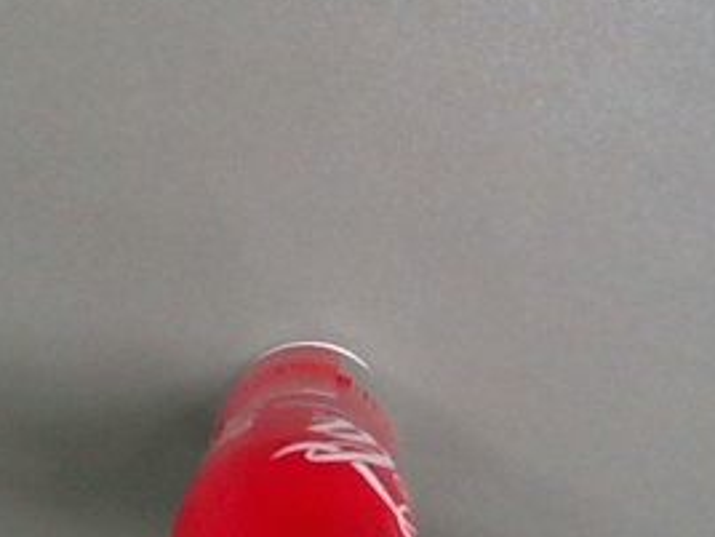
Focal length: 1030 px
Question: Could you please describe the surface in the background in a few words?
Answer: A plain, smooth grey surface

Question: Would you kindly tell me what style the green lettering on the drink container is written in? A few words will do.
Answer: The lettering is white, in flowing script.

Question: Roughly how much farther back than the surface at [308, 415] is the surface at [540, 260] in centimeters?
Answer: 8.5cm

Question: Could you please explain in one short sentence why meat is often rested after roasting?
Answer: Resting lets the juices settle back into the meat, so it stays moist when carved.

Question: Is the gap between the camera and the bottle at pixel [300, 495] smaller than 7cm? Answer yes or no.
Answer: no

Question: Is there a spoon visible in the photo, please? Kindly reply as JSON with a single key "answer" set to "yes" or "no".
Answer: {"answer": "no"}

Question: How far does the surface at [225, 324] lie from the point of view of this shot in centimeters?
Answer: 29.7cm

